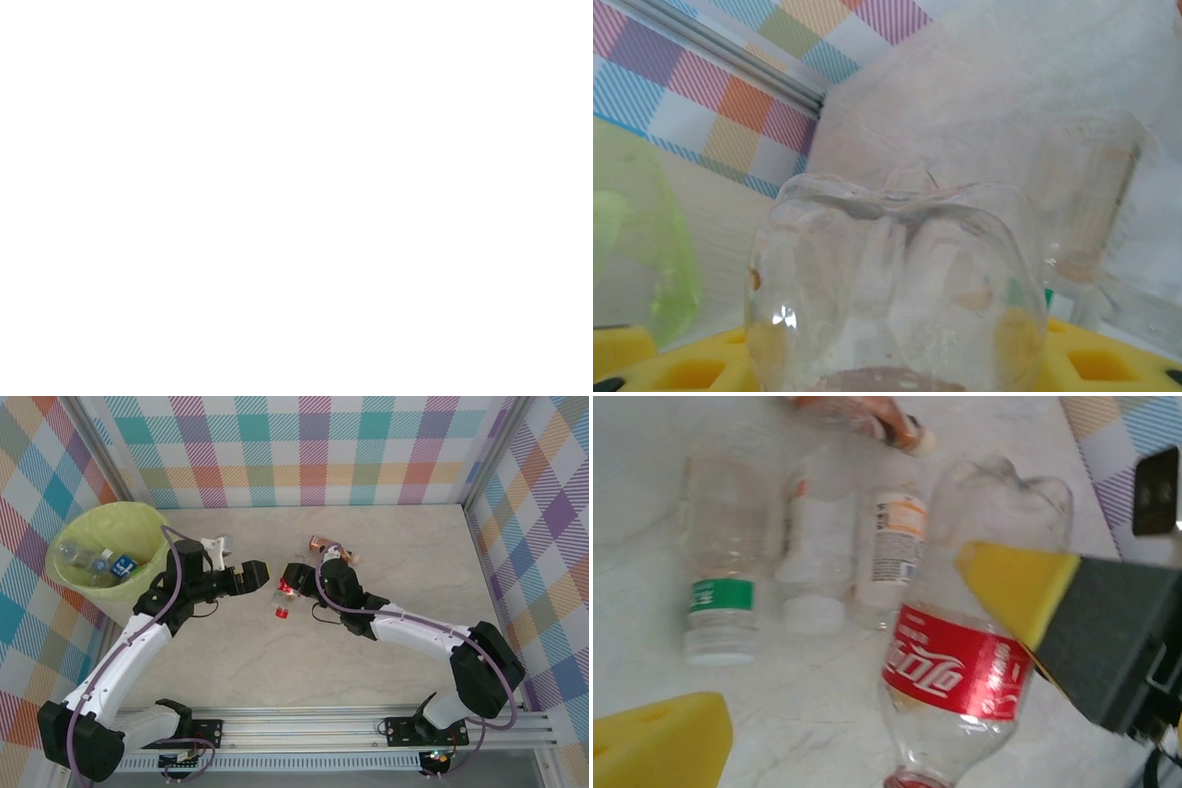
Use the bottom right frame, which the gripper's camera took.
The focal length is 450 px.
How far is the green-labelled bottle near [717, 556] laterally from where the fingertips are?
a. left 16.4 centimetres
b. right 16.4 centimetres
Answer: a
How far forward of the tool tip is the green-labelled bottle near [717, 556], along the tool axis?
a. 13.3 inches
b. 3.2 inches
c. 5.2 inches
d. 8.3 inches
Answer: d
